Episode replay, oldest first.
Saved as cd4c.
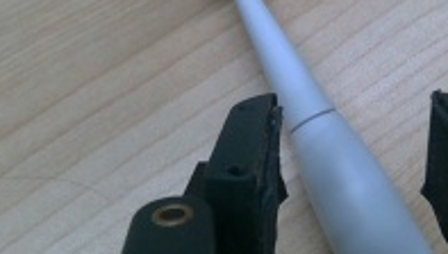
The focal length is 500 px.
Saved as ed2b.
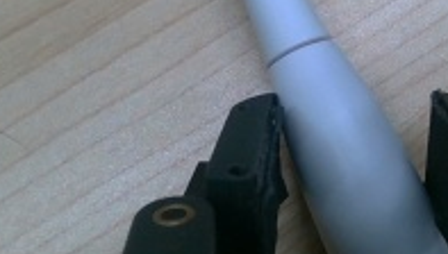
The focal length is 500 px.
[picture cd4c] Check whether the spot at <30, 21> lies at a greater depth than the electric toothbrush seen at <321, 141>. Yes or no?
Yes

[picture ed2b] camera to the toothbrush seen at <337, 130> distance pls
8.6 cm

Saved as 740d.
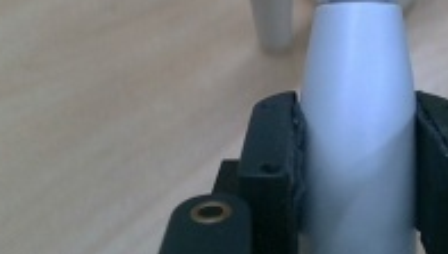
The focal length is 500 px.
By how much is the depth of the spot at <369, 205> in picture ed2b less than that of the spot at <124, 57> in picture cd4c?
9.0 cm

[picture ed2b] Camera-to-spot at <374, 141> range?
8.5 cm

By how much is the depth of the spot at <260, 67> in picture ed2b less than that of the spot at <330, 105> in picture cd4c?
2.2 cm

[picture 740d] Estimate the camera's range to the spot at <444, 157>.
7.7 cm

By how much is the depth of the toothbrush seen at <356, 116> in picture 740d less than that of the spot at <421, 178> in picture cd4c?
6.2 cm

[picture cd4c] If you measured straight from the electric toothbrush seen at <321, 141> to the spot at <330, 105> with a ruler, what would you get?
1.3 cm

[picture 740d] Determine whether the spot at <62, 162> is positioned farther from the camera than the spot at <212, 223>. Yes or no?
Yes

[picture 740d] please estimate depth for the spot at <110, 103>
25.9 cm

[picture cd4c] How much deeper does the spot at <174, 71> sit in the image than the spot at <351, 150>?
3.3 cm

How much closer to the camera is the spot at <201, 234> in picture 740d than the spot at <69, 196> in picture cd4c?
9.7 cm

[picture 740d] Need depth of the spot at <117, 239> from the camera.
23.3 cm

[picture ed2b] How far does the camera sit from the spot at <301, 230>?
11.6 cm

